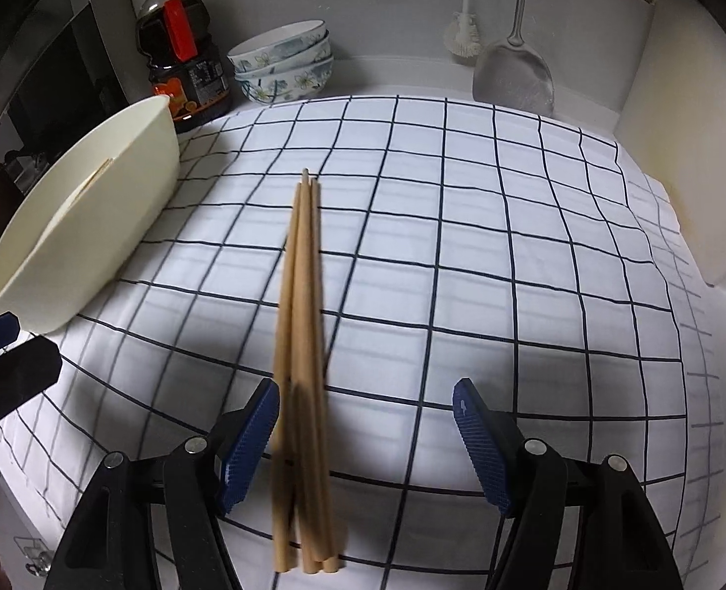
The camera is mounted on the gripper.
Is the point at (469, 357) more distant from the camera than 60 mm?
1: Yes
2: No
Answer: 1
So how far away from us is the point at (485, 173) in this picture?
1: 215 mm
2: 126 mm
Answer: 1
Compared with the point at (193, 363), is the point at (369, 433) farther from the camera?
1: No
2: Yes
Answer: 1
is the camera less than 200 mm away from the point at (540, 361)
1: Yes
2: No
Answer: 1
Let me know the depth of the point at (498, 523).
1: 65 mm
2: 143 mm
3: 96 mm
4: 212 mm
Answer: 3
Find the real distance, not the image one, between the point at (371, 487) and the point at (369, 433). No need to be exact.
Answer: 25 mm
how far away is the point at (469, 357) from the point at (485, 173)
1: 314 mm
2: 154 mm
Answer: 2
